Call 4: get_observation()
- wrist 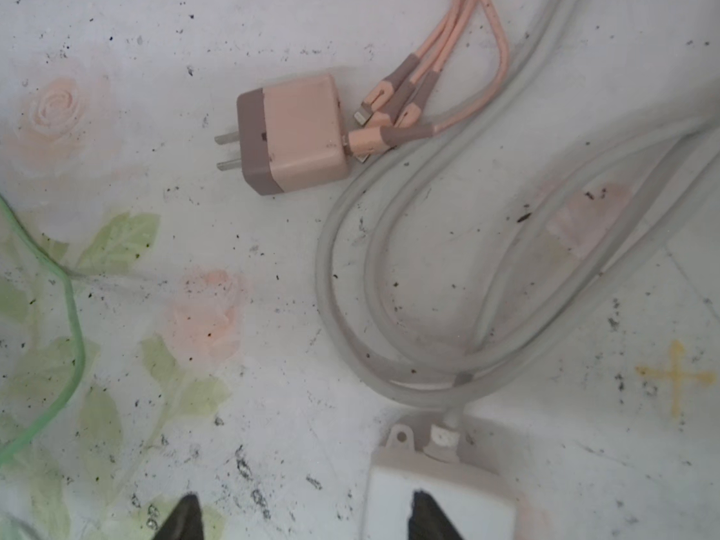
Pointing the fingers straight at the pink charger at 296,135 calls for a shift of 0.1in left and 2.0in up.
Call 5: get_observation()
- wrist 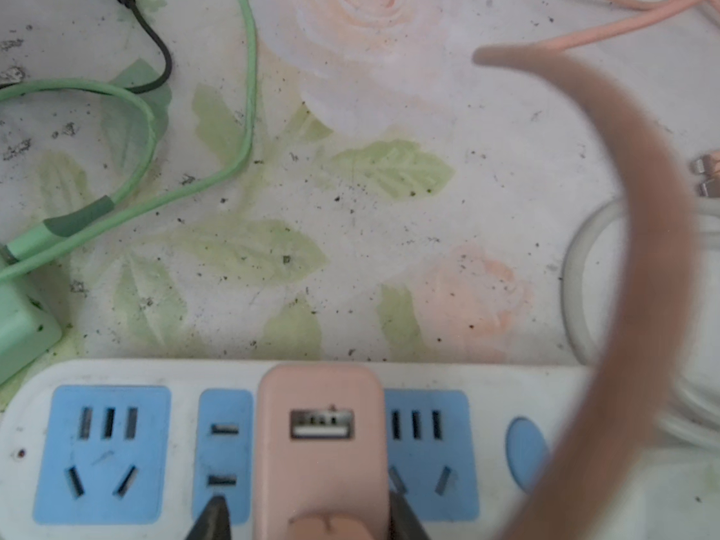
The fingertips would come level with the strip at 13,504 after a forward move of 0.7in.
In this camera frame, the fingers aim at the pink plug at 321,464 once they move up.
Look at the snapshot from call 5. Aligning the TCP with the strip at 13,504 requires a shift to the left.
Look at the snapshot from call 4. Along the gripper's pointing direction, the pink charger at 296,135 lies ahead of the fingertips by 5.2in.
